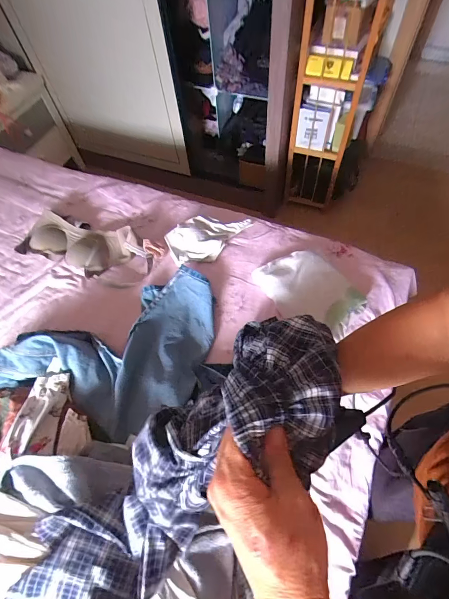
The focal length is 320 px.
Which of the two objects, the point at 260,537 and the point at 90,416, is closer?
the point at 260,537

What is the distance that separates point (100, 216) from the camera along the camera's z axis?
102.4 cm

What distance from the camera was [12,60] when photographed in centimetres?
144.0

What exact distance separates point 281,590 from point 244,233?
2.775 feet

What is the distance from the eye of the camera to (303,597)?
175mm

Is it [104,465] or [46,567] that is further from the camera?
[104,465]

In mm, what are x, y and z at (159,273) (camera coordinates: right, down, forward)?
(-178, -70, 868)

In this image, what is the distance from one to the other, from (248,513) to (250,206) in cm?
172.0

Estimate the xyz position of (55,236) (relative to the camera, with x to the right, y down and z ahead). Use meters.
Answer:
(-0.500, -0.187, 0.940)

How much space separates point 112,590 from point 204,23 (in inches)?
64.46

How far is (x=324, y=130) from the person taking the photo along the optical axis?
4.233 feet

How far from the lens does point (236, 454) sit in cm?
21.4

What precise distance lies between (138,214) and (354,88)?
923 mm

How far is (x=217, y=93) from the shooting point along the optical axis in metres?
1.423

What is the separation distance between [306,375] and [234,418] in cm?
7.0

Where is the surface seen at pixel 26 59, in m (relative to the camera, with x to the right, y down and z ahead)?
(-0.891, -1.078, 1.429)

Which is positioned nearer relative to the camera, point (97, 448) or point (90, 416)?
point (97, 448)

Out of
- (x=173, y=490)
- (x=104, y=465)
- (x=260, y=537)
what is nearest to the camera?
(x=260, y=537)

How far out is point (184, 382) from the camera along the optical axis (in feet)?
2.227

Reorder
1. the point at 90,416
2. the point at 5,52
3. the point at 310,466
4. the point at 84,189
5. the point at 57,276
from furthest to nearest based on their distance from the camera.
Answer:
the point at 5,52 → the point at 84,189 → the point at 57,276 → the point at 90,416 → the point at 310,466

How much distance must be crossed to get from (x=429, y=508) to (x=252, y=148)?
1518 millimetres

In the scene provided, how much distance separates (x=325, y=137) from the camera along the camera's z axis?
131.6 cm

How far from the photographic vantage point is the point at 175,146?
149.8 centimetres
